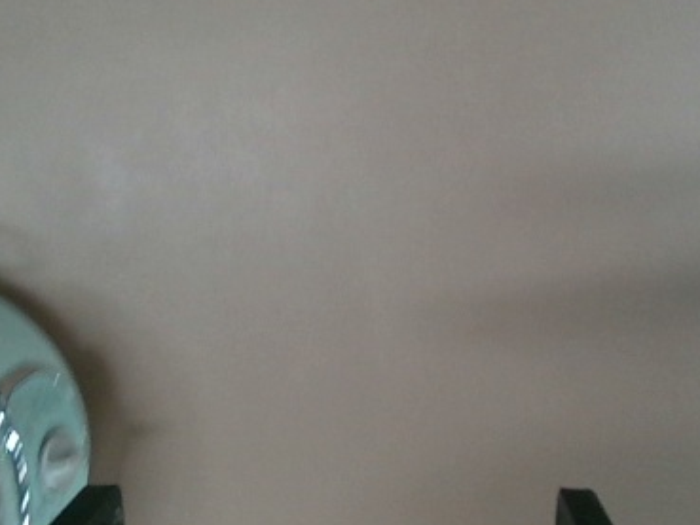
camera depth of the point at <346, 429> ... 54.4 centimetres
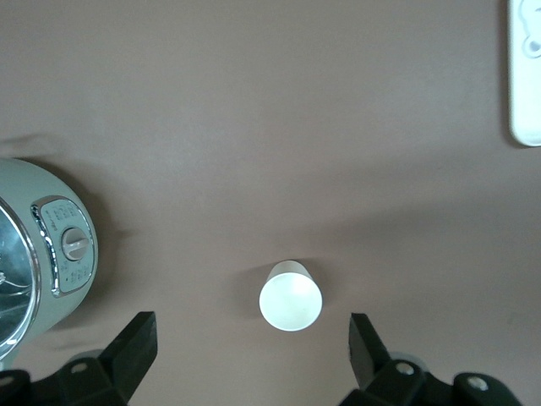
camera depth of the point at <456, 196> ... 46.6 centimetres
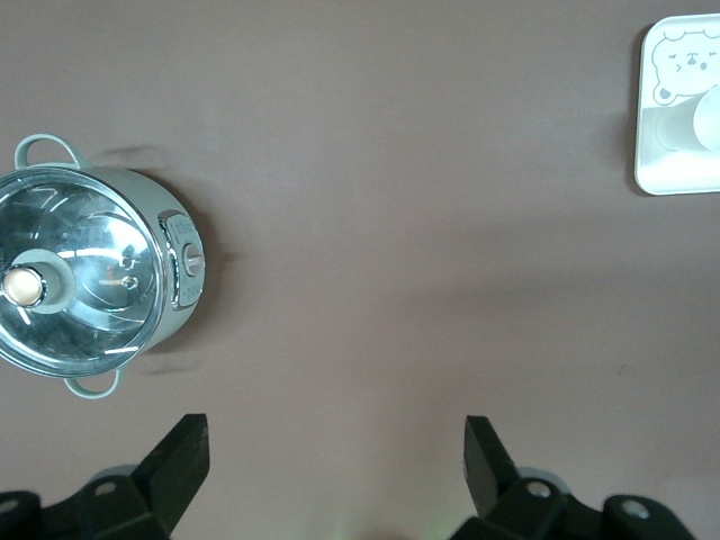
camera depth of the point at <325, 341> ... 63.7 centimetres
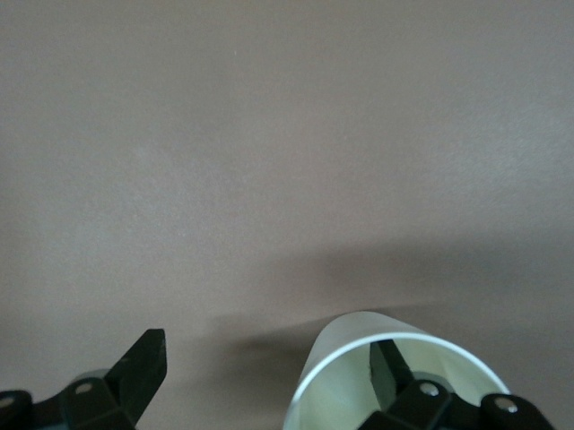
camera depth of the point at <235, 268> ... 19.8 centimetres
